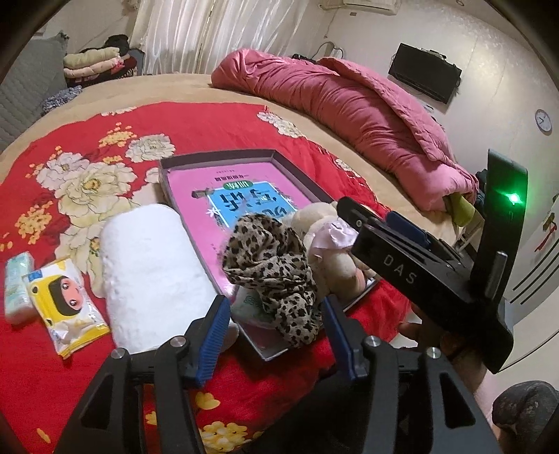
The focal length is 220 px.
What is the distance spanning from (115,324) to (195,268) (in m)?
0.072

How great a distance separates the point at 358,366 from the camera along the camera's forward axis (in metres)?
0.063

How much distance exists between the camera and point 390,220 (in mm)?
208

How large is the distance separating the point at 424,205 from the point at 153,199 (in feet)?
2.103

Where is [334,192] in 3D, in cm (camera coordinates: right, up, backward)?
(10.9, 9.7, -39.0)

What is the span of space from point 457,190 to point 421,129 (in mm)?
217

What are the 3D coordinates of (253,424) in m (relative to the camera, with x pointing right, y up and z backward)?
(-0.022, -0.163, -0.142)

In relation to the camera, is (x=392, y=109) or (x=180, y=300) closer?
(x=180, y=300)

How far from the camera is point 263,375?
163 mm

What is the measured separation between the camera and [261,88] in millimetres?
842

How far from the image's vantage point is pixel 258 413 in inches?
5.76

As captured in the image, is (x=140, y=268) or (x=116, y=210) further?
(x=116, y=210)

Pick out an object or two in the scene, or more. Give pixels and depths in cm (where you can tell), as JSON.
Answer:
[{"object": "pink book", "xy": [237, 195], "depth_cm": 30.8}, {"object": "yellow tissue pack", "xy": [66, 300]}, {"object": "pink quilt", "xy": [349, 104], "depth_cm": 62.8}, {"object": "red flowered blanket", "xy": [209, 125], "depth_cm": 47.4}, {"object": "leopard-print scarf", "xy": [269, 258], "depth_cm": 15.8}, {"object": "dark tray", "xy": [164, 174], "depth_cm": 24.9}]

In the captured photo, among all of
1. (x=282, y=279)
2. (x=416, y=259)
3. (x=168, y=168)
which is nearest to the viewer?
(x=416, y=259)

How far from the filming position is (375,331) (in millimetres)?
224

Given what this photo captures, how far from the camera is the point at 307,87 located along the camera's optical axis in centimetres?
73.8

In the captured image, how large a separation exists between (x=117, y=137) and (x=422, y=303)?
581mm

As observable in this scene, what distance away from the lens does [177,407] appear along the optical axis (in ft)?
0.140
